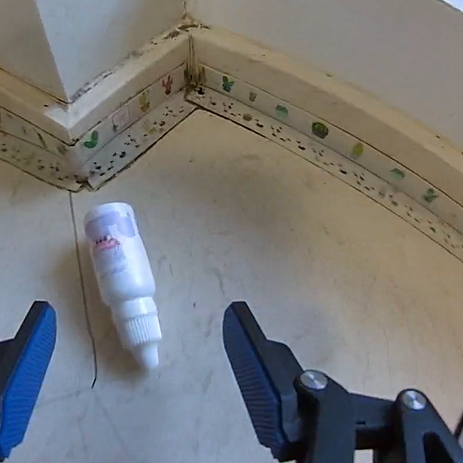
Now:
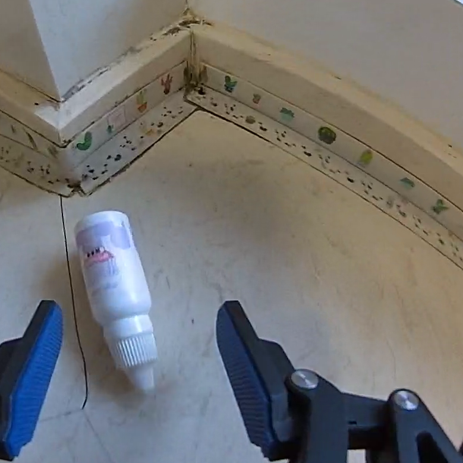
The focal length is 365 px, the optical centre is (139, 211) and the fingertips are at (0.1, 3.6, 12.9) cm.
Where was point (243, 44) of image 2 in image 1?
[239, 46]
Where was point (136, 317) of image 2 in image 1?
[141, 299]
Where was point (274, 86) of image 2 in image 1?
[270, 85]
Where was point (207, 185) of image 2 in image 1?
[207, 179]
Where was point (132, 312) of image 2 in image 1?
[137, 294]
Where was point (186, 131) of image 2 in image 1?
[186, 129]
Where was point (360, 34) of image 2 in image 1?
[349, 34]
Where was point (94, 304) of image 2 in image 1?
[102, 288]
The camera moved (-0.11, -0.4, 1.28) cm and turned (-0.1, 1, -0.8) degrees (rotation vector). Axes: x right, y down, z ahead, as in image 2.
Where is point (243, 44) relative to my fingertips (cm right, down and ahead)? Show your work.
Same point in image 1: (239, 46)
Lens distortion: too large to triangulate
Estimated depth ≈ 18.9 cm
Right of the camera ≈ 6.0 cm
Down from the camera ≈ -9.7 cm
Offset = (right, down, depth) − fingertips = (6.0, -9.7, 18.9) − (0.1, 3.6, 12.9) = (5.9, -13.3, 6.0) cm
Would the fingertips close on that exact spot? no
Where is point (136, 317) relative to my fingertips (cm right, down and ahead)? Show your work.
Same point in image 1: (141, 299)
Lens distortion: small
With the camera's turn undone = (141, 299) rotated by (0.1, -1, 0.8) degrees = (133, 298)
Shift in y = 298 − 317 = -19 px
Pixels from centre = 298 − 211 = 87 px
Depth = (focal length × move down − pixels from centre × move ahead) / shift = (365 × (-0.4) − 87 × 1.28) / (-19) = (-146 − 111.36) / (-19) = -257.36 / (-19) = 13.5 cm
Right of the camera = (x − centre x) × depth / focal length = (136 − 139) × 13.5 / 365 = -0.1 cm
Down from the camera = (y − centre y) × depth / focal length = (317 − 211) × 13.5 / 365 = 3.9 cm
Offset = (right, down, depth) − fingertips = (-0.1, 3.9, 13.5) − (0.1, 3.6, 12.9) = (-0.2, 0.3, 0.6) cm
Would the fingertips close on that exact spot? yes
